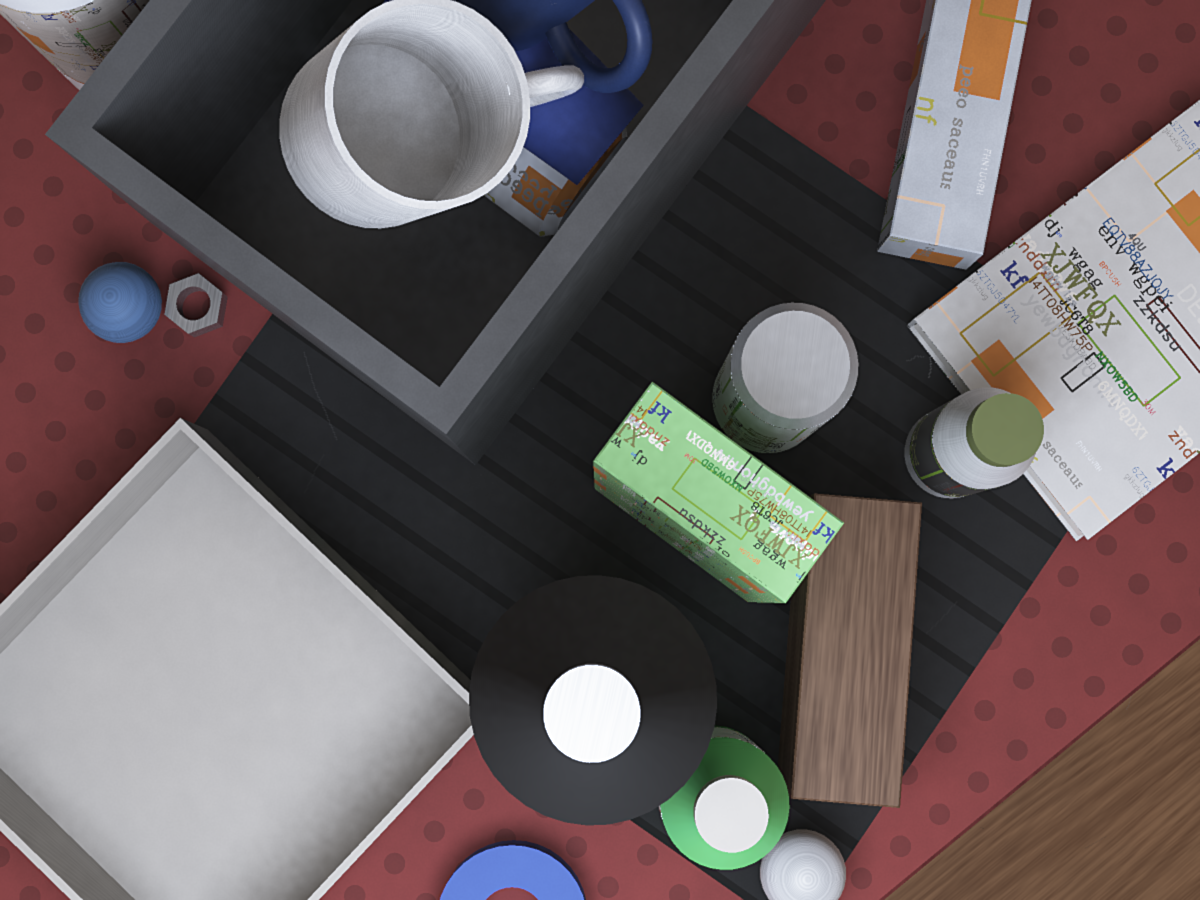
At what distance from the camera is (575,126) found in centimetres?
78.5

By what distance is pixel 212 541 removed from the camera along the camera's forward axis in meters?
0.885

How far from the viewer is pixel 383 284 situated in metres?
0.895

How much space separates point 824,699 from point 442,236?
29.0 cm

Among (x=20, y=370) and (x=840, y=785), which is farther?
(x=20, y=370)

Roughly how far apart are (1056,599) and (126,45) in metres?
0.495

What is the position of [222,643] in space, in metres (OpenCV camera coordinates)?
(-0.181, 0.093, 0.881)

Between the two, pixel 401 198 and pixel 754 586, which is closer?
pixel 401 198

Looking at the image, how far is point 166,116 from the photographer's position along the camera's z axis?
0.793m

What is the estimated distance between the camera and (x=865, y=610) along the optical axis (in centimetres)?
81.7

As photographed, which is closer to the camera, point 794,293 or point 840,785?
point 840,785

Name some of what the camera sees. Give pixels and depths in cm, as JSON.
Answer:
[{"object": "mug", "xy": [411, 113], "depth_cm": 77.9}, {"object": "block", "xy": [852, 657], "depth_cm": 81.5}]

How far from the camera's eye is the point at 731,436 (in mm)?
878

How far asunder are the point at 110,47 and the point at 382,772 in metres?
0.355

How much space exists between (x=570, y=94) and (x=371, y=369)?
15.4 cm

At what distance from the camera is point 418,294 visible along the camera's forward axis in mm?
895

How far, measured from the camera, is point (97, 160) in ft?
2.397

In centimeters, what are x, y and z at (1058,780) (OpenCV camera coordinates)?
(44.2, 31.9, 177.5)
